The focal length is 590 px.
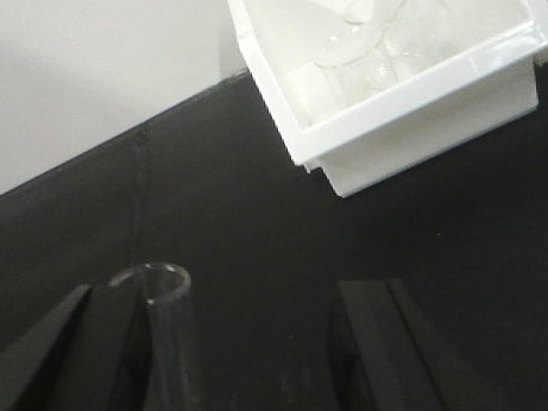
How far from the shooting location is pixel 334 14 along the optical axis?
0.501 metres

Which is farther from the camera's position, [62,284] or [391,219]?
[62,284]

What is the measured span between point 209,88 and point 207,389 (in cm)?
35.7

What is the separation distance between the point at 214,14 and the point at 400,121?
0.291 m

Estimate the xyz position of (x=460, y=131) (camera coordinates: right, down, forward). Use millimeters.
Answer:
(110, -44, 355)

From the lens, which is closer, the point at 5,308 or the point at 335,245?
the point at 335,245

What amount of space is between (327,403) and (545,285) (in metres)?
0.113

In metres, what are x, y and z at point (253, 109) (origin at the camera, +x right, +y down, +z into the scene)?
(-0.019, -0.088, 0.535)

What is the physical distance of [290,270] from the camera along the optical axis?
0.359 metres

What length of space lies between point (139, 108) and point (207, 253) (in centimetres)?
25.5

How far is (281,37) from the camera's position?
19.35 inches

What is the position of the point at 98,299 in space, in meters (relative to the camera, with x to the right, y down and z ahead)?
(-0.032, 0.017, 0.106)

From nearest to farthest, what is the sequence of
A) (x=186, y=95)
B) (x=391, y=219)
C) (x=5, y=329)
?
(x=391, y=219) < (x=5, y=329) < (x=186, y=95)

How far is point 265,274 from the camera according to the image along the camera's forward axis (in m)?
0.365

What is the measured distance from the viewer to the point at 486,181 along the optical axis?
1.120 feet

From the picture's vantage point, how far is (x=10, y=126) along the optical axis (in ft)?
1.936

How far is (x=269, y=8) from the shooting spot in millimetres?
494

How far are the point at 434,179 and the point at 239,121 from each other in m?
0.221

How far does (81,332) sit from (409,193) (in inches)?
11.40

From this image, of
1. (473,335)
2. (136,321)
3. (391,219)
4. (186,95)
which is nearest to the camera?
(136,321)

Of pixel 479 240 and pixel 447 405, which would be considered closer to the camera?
pixel 447 405

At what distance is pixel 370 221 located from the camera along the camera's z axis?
35.9 cm

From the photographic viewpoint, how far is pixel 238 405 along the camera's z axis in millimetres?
303
